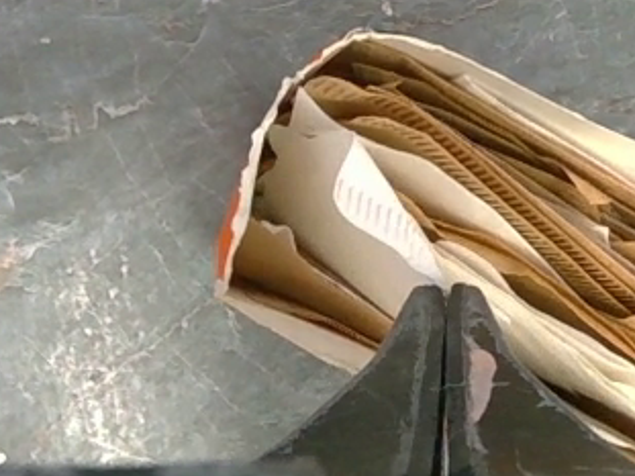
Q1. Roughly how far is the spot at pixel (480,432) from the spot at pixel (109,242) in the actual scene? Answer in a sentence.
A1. The real-world distance between the spot at pixel (480,432) and the spot at pixel (109,242) is approximately 20.6 cm.

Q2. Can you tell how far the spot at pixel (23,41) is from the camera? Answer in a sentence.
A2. In camera coordinates, the spot at pixel (23,41) has a depth of 26.7 cm.

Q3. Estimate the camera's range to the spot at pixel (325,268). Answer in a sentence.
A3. The camera is separated from the spot at pixel (325,268) by 16.6 cm.

